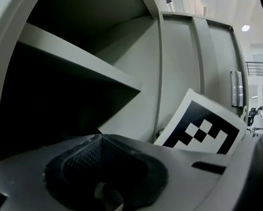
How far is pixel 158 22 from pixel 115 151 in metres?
0.316

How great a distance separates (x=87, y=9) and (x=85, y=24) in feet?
0.285

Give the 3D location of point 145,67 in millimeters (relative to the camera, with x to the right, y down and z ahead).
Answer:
(39, -96, 260)

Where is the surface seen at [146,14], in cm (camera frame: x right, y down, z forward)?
(6.6, -27.4, 24.9)

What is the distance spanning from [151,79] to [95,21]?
0.288 metres

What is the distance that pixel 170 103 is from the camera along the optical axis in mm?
236

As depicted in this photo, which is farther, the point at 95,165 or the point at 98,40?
the point at 98,40

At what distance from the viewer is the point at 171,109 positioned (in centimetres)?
23.6

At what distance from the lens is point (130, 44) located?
28.0 centimetres

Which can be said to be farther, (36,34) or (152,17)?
(152,17)

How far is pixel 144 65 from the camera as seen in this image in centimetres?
26.1

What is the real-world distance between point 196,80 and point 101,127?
0.284 meters

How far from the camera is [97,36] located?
35.2 cm

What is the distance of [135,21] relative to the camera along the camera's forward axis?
270mm

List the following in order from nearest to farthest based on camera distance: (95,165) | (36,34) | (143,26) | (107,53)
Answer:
(36,34) → (95,165) → (143,26) → (107,53)

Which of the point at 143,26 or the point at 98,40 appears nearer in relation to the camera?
the point at 143,26

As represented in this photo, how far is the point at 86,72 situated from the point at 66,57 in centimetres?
5.6

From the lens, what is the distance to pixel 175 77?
0.235 metres

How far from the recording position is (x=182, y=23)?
227mm

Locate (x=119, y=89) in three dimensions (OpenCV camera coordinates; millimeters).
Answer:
(-33, -45, 290)

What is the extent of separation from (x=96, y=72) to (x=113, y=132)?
0.207 metres

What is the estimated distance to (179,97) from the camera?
9.18 inches

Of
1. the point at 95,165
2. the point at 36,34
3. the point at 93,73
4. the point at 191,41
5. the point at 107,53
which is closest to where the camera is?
the point at 36,34
